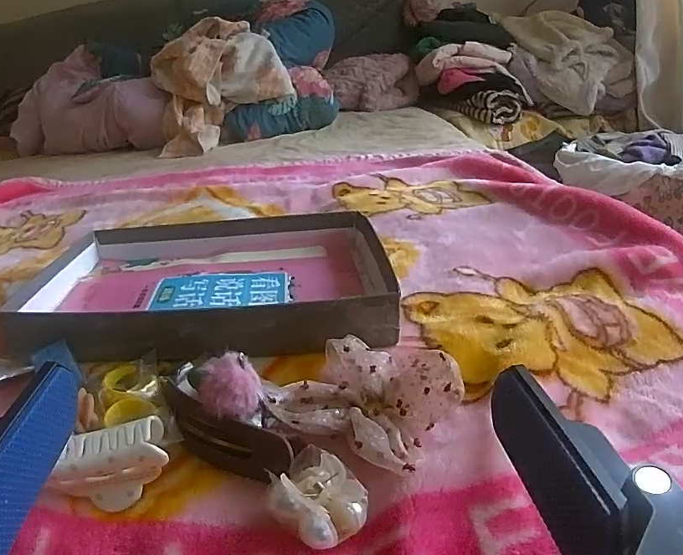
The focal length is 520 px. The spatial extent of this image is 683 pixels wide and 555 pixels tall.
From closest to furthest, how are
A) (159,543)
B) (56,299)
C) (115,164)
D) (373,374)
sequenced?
1. (159,543)
2. (373,374)
3. (56,299)
4. (115,164)

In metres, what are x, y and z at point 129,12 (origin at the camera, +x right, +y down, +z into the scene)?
(-0.937, -1.185, 1.942)

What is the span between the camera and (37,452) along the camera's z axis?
0.297 ft

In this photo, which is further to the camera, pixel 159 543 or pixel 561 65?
pixel 561 65

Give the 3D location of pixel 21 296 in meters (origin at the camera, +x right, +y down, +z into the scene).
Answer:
(-0.263, 0.021, 0.367)

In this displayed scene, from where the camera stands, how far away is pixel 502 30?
1.825 meters

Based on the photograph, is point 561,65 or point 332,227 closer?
point 332,227

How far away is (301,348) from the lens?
1.158 ft

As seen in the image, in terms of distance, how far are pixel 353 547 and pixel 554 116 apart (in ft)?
5.822

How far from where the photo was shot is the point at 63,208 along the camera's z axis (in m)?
0.753

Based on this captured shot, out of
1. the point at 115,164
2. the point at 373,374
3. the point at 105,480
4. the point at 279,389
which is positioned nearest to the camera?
the point at 105,480

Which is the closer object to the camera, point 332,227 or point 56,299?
point 56,299

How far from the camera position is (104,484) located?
23.8 centimetres

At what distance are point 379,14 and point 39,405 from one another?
2248 millimetres

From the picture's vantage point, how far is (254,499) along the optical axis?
9.72 inches

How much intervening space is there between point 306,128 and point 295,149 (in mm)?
286

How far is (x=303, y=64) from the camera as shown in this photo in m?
1.498

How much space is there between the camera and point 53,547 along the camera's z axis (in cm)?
20.3

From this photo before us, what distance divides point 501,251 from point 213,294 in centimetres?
28.8

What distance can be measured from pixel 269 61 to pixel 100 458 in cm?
129.8

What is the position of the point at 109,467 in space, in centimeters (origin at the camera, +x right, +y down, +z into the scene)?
(-11.4, 10.0, 23.0)

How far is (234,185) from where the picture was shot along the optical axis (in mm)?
797

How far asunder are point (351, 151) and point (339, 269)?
693 mm
